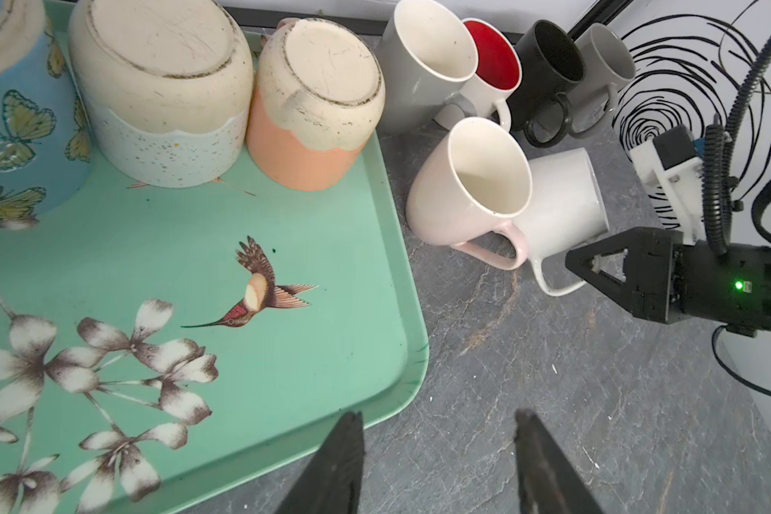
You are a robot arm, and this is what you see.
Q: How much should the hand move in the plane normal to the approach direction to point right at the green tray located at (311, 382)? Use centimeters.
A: left: 8.9 and down: 13.3
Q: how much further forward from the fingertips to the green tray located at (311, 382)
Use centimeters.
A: 12.3
